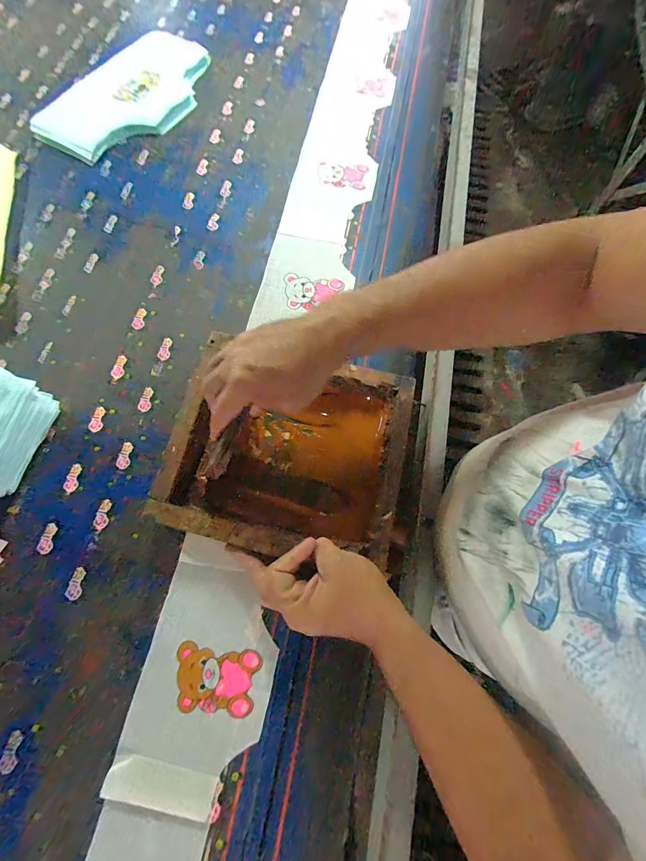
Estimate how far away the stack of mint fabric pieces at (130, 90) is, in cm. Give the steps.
Edge pixels: (58, 149), (204, 47)
Physical span ≈ 31.3 cm
Apparent span = √((204 − 58)² + (149 − 47)²) = 178 px
Focal length ≈ 360 px
Distance from the camera = focal length × physical span / apparent span = 360 × 31.3 / 178 = 63.3 cm
